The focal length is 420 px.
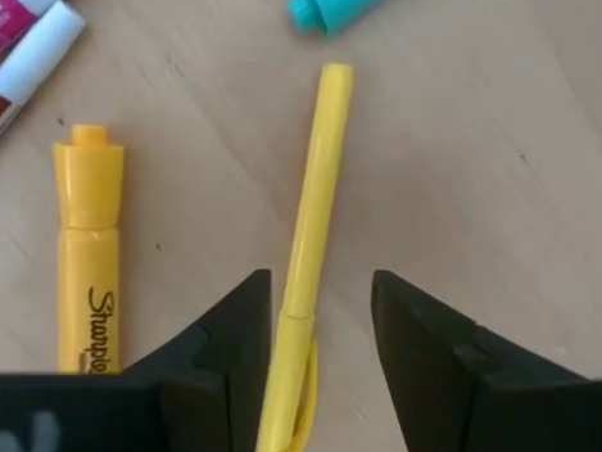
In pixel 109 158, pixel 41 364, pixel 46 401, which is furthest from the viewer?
pixel 41 364

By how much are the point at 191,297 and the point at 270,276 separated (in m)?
0.04

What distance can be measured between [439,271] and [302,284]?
4.5cm

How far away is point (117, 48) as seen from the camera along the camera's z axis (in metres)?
0.12

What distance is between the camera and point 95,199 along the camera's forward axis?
0.373 feet

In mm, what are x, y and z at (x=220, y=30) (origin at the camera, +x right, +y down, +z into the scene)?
(-23, -56, 117)

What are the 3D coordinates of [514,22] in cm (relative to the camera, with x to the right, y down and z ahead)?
(6.0, -5.8, 11.9)

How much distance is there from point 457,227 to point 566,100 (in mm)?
48

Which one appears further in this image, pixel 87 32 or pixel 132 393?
pixel 87 32

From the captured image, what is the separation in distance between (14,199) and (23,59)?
0.141ft

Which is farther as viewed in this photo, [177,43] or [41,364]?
[41,364]

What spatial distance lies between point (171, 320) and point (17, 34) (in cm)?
9.5

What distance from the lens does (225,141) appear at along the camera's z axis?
124 mm

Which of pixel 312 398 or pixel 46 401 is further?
pixel 312 398

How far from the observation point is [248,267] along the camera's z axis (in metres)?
0.13

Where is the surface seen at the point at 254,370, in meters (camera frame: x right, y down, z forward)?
(-0.008, 0.026, 0.075)

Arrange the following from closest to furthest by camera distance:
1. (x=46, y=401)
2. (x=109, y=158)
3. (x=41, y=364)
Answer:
(x=46, y=401) < (x=109, y=158) < (x=41, y=364)

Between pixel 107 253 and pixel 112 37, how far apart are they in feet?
0.20

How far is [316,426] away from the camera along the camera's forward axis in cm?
14.8

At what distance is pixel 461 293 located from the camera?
0.453ft

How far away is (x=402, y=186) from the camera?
5.09 inches

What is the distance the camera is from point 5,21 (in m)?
0.11

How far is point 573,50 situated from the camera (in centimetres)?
12.2
